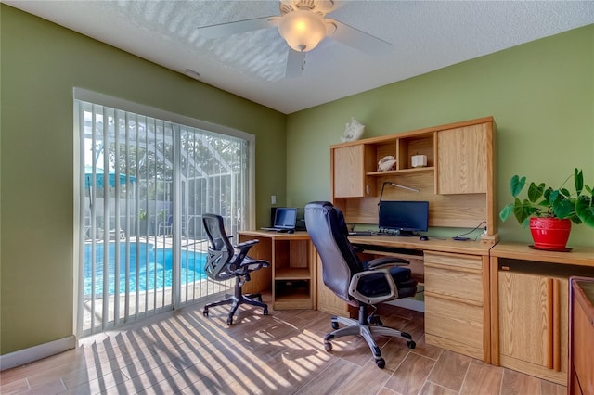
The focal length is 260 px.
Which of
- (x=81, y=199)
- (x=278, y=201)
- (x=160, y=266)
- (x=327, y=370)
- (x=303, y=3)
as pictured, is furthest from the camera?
(x=278, y=201)

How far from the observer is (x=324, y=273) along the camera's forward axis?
88.6 inches

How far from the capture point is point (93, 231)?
7.50 feet

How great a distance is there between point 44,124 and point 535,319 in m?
3.79

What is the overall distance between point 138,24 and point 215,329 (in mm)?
2647

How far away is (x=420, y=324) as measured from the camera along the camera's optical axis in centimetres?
254

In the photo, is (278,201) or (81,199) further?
(278,201)

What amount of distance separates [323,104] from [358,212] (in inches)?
63.4

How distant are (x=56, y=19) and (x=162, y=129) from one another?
3.52 feet

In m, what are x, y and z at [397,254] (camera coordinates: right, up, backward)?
(0.99, -0.56, -2.61)

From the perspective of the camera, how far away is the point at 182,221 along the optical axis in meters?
2.89

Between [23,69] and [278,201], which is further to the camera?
[278,201]

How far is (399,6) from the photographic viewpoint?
186 centimetres

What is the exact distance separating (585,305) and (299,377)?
156 cm

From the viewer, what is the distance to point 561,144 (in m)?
2.17

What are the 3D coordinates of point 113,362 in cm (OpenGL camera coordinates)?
(-133, -120, -192)

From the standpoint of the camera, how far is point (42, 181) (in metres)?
2.01

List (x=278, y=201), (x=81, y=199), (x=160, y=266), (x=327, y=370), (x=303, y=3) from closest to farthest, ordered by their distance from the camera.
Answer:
(x=303, y=3) → (x=327, y=370) → (x=81, y=199) → (x=160, y=266) → (x=278, y=201)

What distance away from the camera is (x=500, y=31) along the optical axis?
7.00 ft

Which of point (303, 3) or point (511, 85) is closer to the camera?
point (303, 3)

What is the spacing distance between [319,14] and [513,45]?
6.43ft

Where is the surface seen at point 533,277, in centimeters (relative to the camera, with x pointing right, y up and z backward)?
(159, -54, -178)

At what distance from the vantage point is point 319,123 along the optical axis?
3.76 meters
